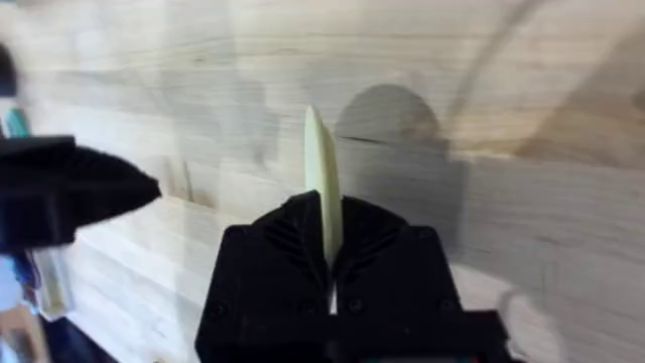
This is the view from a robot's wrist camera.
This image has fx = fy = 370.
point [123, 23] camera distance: 15.2 in.
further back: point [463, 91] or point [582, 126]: Point [463, 91].
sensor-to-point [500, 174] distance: 8.3 in.
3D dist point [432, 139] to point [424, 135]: 0.2 in.
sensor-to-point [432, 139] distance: 9.0 in.
